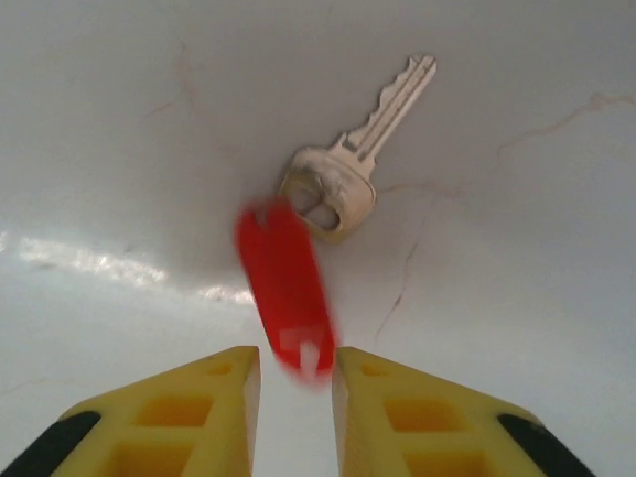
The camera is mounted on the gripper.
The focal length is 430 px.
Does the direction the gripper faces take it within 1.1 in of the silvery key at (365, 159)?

Nope

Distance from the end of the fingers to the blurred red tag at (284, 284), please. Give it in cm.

Approximately 2.2 cm.

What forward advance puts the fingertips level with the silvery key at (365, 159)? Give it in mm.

Looks like 37 mm.

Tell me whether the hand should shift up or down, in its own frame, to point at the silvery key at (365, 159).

Shift up.

